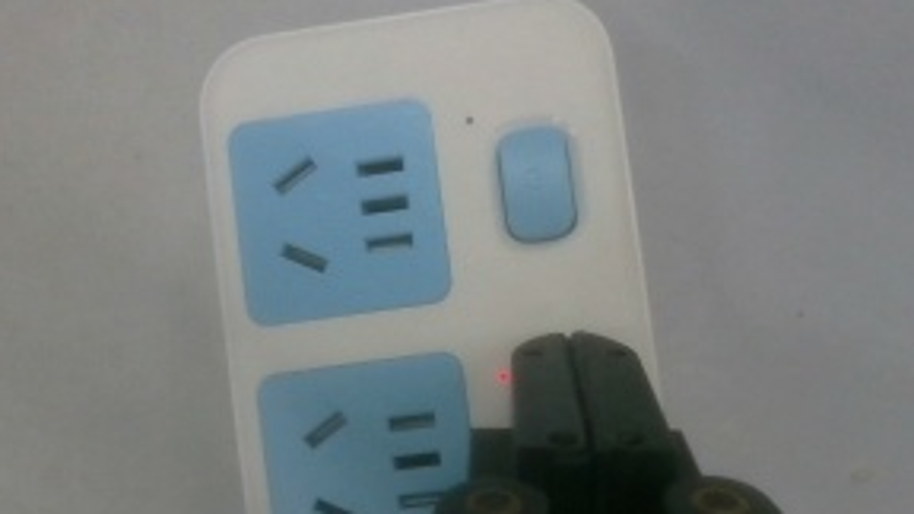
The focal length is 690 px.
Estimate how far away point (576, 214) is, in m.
0.110
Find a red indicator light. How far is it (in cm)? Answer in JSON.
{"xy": [503, 375], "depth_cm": 11.0}
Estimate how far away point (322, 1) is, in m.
0.142
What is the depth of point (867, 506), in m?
0.137
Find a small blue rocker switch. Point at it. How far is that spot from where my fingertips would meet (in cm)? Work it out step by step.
Where the fingertips would meet: pixel (561, 382), depth ≈ 11.2 cm
Small blue rocker switch: pixel (541, 185), depth ≈ 11.0 cm
Ahead = object depth - fingertip depth = 11.0 - 11.2 = -0.2 cm
Right of the fingertips ≈ -0.3 cm
Down from the fingertips ≈ -3.1 cm
Straight-line distance = √(ahead² + right² + down²) = √((-0.2)² + (-0.3)² + (-3.1)²) = 3.1 cm
